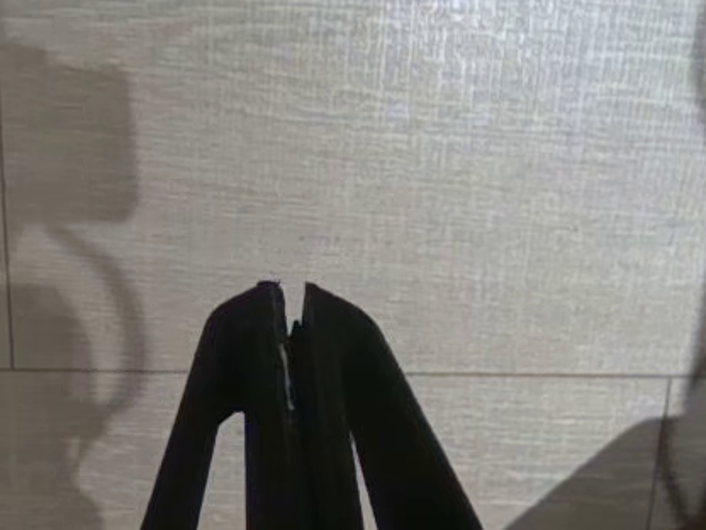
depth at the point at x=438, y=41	17.7 inches
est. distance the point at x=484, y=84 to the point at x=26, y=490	10.3 inches
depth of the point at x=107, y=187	17.7 inches
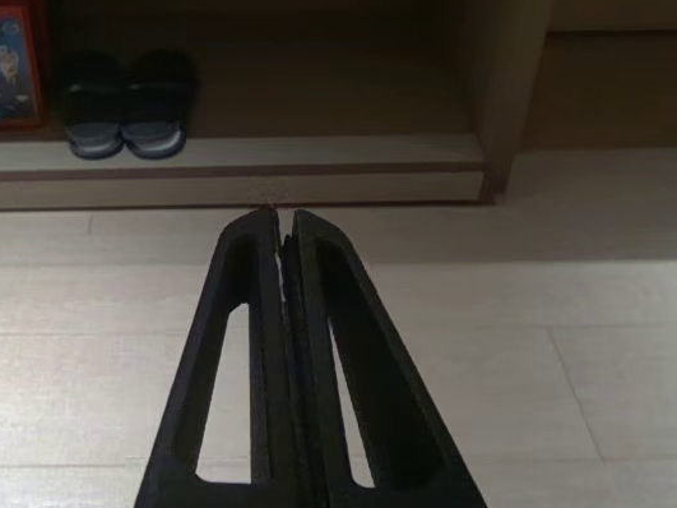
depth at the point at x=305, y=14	60.8 inches
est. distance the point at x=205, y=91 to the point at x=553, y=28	29.0 inches
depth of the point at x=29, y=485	32.8 inches
